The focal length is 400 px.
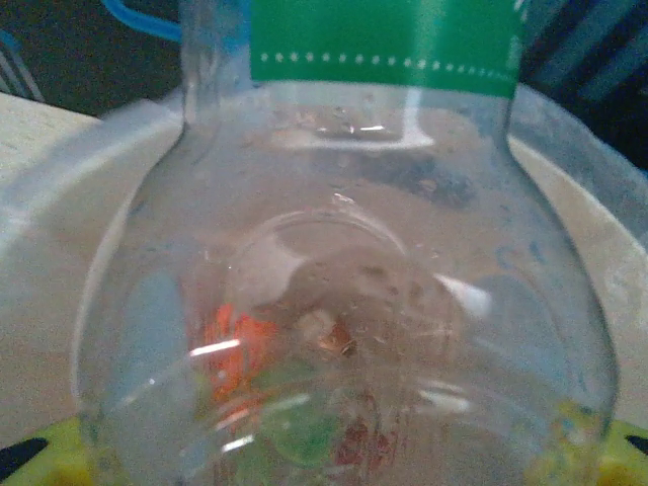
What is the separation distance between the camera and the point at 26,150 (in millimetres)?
429

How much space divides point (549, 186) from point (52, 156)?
186mm

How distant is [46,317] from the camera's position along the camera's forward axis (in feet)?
0.399

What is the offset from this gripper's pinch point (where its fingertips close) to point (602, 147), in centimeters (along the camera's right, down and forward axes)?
(10.7, -7.4, 6.1)

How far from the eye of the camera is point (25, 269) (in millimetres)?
113

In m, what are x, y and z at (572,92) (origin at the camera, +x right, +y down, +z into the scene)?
(0.214, -0.134, 0.339)

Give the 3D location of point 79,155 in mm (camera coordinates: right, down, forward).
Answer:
(-76, -28, 122)

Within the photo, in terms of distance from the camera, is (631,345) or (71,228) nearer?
(71,228)

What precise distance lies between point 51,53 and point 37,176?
1.231 feet

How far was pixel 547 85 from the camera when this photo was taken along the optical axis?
0.337 metres

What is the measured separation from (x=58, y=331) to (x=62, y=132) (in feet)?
1.370

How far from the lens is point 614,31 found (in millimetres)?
289

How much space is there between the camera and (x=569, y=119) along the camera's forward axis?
15.4cm

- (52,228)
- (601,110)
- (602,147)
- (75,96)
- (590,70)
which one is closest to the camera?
(52,228)

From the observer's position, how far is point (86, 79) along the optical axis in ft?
1.361

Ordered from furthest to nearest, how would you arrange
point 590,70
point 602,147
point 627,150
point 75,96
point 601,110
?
point 75,96 → point 627,150 → point 601,110 → point 590,70 → point 602,147

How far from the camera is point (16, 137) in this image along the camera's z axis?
0.432 metres

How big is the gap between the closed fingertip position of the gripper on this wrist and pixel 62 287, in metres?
0.094

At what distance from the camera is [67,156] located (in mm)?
121

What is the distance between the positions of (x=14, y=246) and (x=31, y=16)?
1.221ft

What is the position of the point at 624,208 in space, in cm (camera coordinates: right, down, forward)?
(12.1, -1.6, 15.8)

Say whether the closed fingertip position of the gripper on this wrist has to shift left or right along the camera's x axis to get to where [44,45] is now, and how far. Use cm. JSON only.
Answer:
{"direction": "left", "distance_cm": 27.7}

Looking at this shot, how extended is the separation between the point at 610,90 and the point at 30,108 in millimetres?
592

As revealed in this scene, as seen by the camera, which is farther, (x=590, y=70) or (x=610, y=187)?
(x=590, y=70)
